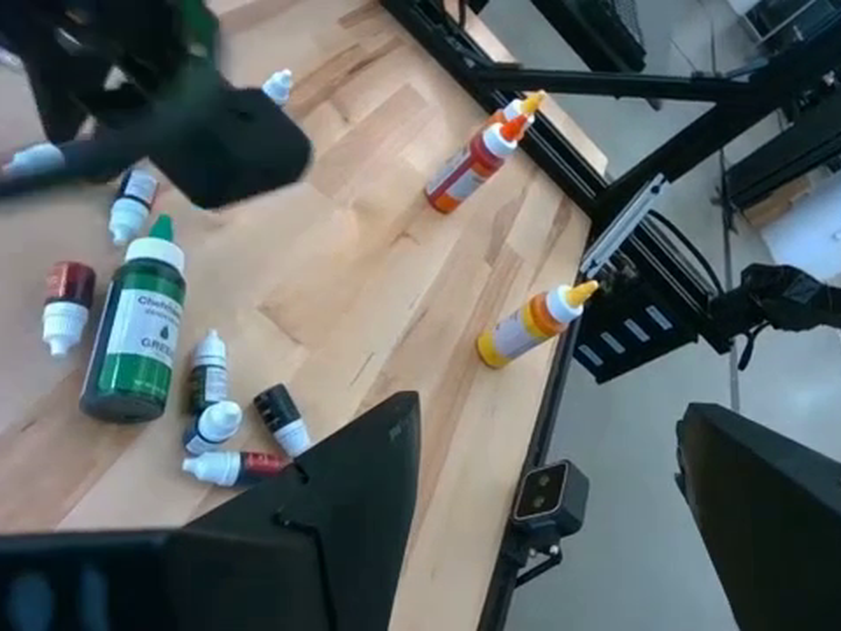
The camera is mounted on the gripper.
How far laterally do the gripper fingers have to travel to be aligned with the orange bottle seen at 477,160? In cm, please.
3 centimeters to the left
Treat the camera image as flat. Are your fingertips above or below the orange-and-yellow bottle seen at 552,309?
below
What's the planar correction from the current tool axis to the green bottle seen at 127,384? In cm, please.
18 centimeters to the left, 6 centimeters down
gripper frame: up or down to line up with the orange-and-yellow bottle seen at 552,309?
down
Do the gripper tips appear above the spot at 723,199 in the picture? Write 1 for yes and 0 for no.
0
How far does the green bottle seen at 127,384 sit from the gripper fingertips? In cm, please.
24 centimeters
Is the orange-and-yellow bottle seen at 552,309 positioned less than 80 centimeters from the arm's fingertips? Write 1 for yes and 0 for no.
1
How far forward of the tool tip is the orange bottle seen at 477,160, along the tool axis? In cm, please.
40 centimeters
